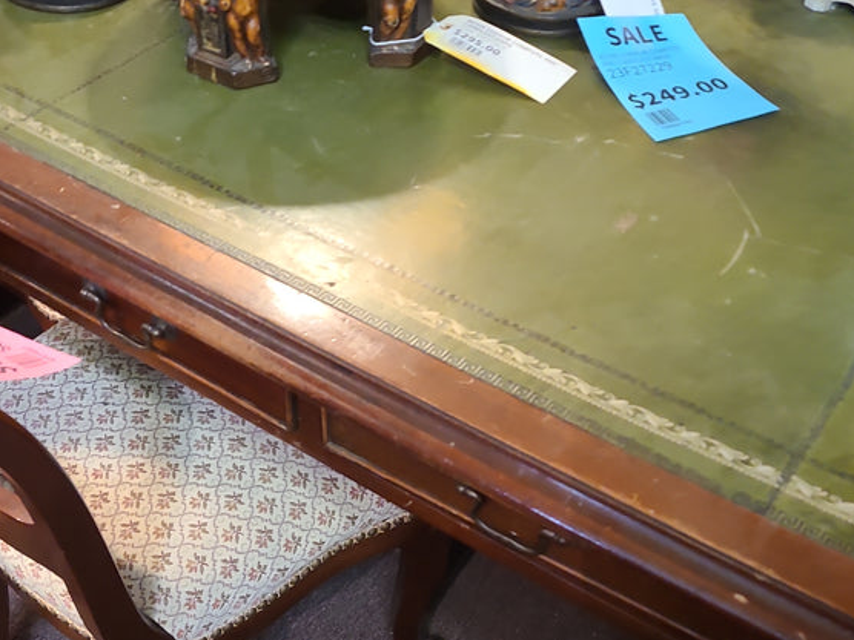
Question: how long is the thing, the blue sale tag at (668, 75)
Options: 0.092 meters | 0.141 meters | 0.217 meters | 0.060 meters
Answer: 0.141 meters

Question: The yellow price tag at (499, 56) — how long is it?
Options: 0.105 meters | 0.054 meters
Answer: 0.105 meters

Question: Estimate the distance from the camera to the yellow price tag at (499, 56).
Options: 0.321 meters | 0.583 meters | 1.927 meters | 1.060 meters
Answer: 1.060 meters

